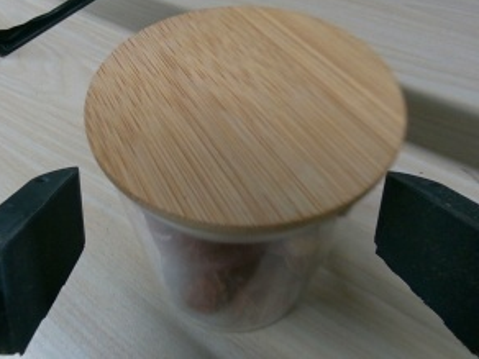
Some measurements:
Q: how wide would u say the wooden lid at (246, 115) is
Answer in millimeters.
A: Around 64 millimeters, I'd say.
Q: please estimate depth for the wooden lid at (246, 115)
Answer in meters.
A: Depth: 0.072 meters.
